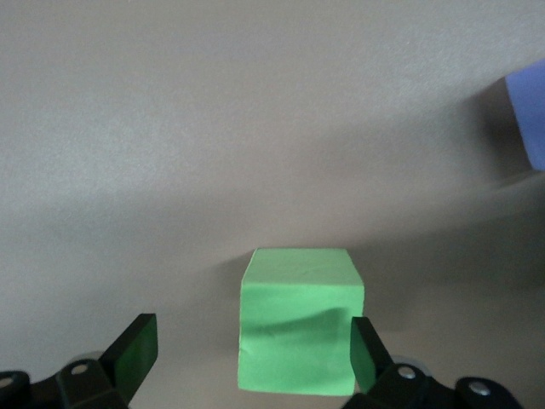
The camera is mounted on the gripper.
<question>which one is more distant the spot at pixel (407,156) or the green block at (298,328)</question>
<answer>the spot at pixel (407,156)</answer>
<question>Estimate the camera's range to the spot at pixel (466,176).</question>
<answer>20.0 cm</answer>
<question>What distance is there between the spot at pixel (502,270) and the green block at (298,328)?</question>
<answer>14.5 cm</answer>
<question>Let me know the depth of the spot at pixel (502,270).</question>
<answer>21.0 cm</answer>
